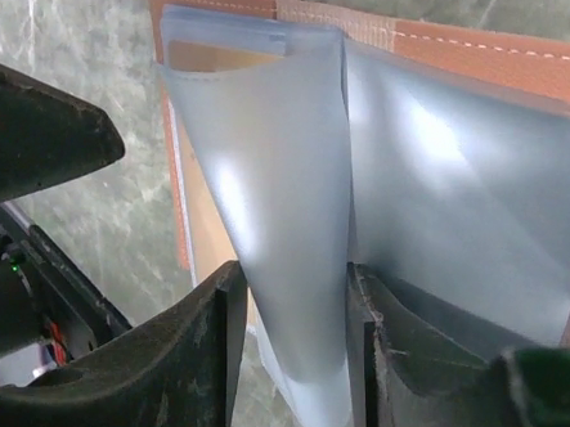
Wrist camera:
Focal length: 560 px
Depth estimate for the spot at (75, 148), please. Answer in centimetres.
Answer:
Close to 13.3 cm.
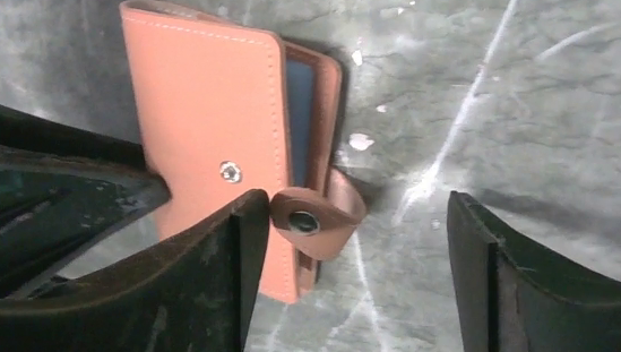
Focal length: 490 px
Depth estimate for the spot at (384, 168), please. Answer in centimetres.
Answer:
Close to 16.5 cm.
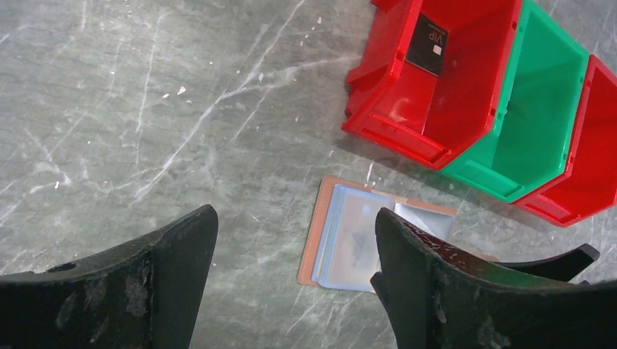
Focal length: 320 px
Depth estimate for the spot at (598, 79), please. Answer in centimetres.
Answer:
Close to 36.8 cm.
